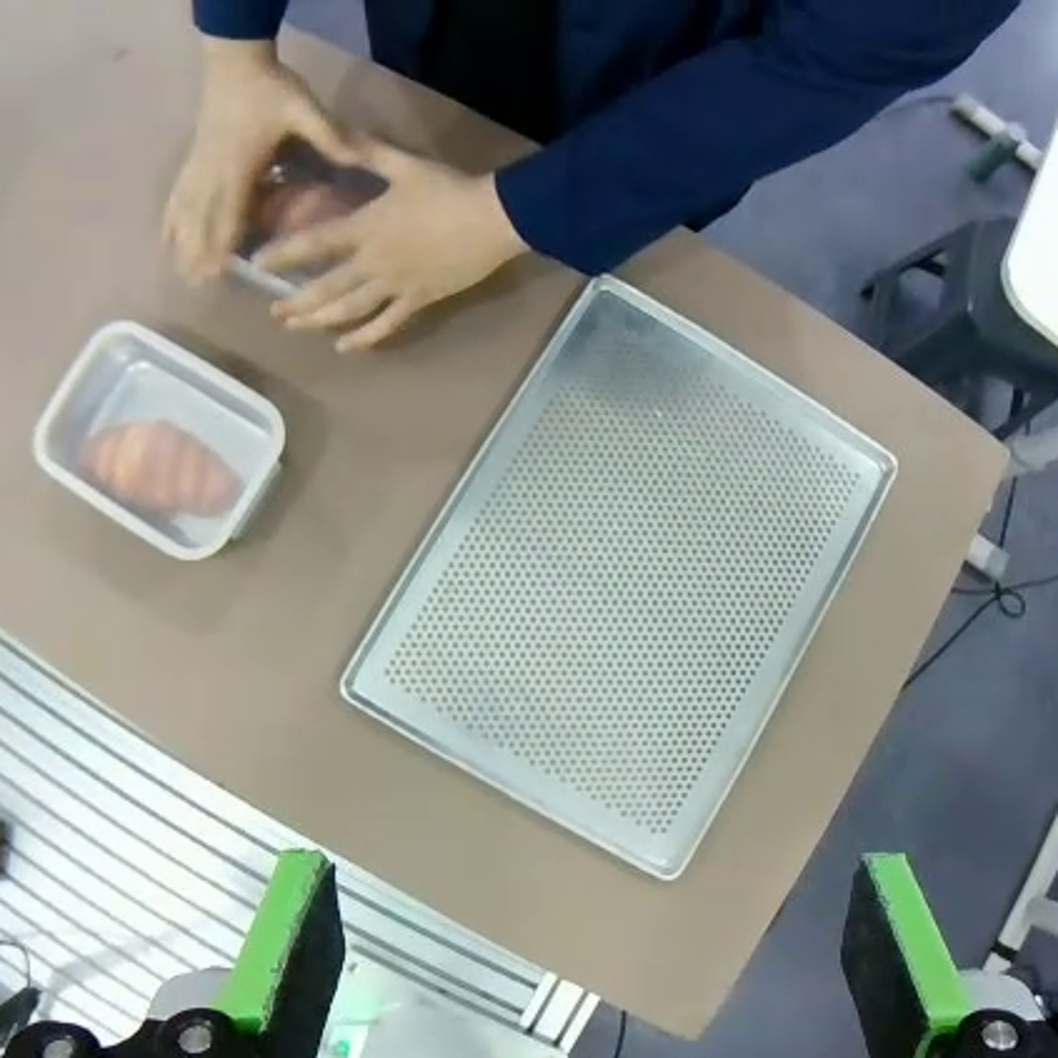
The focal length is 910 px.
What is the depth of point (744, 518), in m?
0.733
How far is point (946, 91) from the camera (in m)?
1.796
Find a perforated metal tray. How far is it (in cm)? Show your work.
Pixel: (594, 631)
Edge pixels: (502, 790), (753, 363)
Size in pixels = √((753 - 502)² + (790 - 363)²) = 495 px
Actual size ≈ 40.7 cm
Depth = focal length × actual size / size in pixels = 910 × 40.7 / 495 = 74.8 cm
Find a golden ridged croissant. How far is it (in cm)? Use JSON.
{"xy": [148, 463], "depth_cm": 62.9}
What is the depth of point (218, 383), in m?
0.627
